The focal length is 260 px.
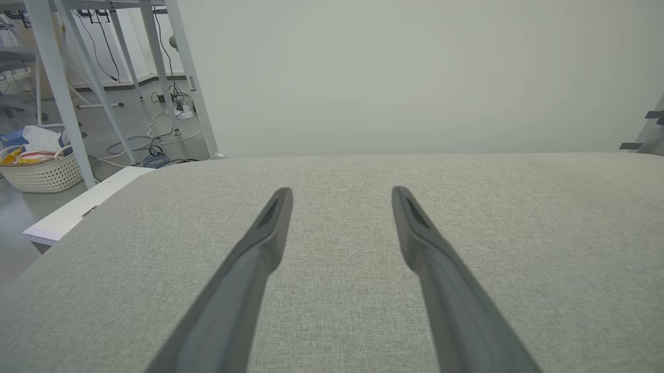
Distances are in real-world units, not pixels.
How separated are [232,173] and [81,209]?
0.562 meters

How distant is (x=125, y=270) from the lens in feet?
0.817

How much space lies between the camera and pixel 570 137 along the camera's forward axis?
646mm

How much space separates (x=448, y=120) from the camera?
2.083ft

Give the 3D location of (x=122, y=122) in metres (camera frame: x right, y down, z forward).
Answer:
(-1.483, -0.392, 1.747)

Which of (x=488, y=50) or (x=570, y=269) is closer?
(x=570, y=269)

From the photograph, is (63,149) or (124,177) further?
(63,149)

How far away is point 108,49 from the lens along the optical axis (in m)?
2.344

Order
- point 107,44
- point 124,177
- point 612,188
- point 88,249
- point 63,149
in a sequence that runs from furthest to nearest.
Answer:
point 107,44 → point 63,149 → point 124,177 → point 612,188 → point 88,249

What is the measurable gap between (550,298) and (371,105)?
0.510 metres

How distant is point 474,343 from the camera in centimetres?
5.3

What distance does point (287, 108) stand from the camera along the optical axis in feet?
2.100

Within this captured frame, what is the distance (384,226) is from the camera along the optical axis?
0.284 metres

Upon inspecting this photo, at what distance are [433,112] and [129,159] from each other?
141.8cm

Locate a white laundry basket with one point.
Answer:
(41,168)

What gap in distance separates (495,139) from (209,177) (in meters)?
0.684

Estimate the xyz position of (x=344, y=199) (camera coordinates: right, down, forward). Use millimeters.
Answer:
(18, 28, 329)

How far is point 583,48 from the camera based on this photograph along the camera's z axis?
0.526 m
